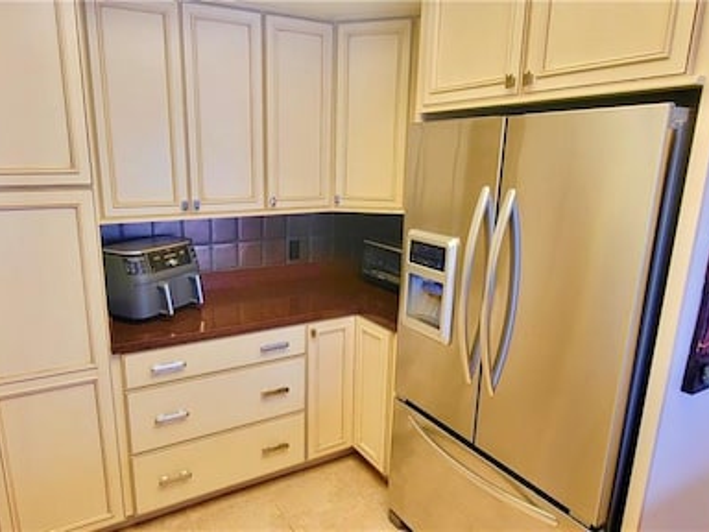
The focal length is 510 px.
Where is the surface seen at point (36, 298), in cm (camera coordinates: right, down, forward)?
(-102, 10, 155)

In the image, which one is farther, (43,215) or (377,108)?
(377,108)

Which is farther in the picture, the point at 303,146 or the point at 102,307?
the point at 303,146

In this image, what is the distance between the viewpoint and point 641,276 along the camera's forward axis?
1205 mm

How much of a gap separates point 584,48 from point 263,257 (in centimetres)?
177

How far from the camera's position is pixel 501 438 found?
5.11 ft

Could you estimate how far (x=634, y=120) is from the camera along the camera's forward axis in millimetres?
1159

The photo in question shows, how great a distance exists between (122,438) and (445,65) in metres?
1.76

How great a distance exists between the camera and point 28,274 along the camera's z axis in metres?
1.52

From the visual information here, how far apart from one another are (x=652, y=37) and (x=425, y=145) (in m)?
0.66

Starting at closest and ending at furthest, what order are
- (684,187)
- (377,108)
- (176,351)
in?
1. (684,187)
2. (176,351)
3. (377,108)

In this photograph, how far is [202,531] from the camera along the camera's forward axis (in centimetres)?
199

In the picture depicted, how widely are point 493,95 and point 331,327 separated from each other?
112 cm

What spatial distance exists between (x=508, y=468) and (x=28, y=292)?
1578 mm

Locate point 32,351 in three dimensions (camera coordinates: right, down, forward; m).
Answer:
(-1.05, 0.28, 1.58)

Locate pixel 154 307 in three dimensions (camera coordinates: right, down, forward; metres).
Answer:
(-0.79, 0.16, 1.95)

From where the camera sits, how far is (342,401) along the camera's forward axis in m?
2.31

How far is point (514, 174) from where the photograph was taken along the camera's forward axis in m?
1.40

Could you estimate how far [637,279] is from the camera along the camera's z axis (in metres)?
1.21

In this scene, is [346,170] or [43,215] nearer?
[43,215]

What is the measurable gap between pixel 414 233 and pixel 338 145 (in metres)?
0.70

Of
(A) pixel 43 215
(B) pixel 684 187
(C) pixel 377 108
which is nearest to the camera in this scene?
(B) pixel 684 187

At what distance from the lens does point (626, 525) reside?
138 centimetres
